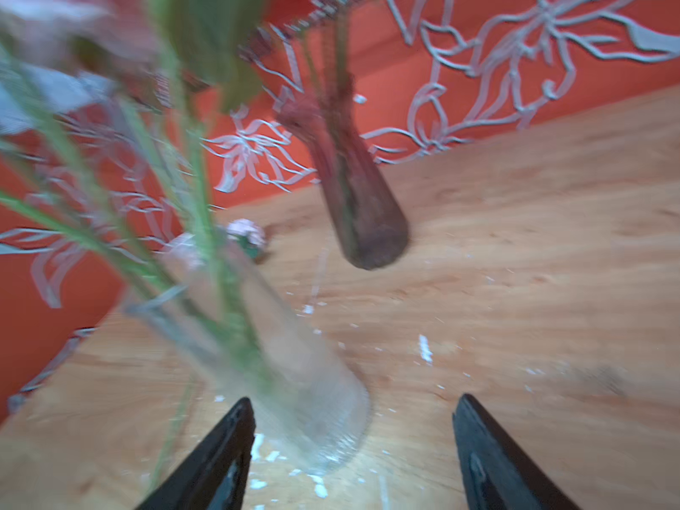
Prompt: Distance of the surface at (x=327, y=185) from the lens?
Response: 354 mm

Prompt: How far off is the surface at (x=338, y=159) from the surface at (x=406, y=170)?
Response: 283 mm

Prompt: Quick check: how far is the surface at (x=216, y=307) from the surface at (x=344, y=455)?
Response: 169 mm

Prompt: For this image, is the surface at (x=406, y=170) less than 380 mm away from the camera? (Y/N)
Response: N

